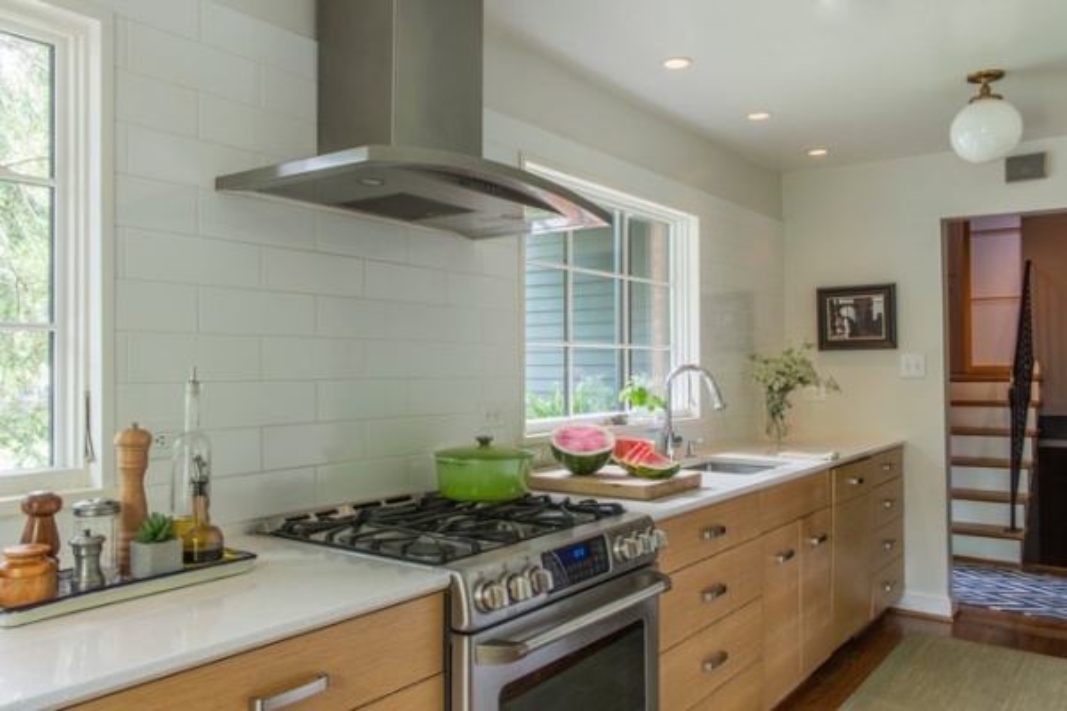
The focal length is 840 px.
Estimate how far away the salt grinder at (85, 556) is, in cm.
133.2
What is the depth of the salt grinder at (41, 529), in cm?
136.7
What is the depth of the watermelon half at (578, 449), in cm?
253.3
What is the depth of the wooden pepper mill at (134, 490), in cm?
149.0
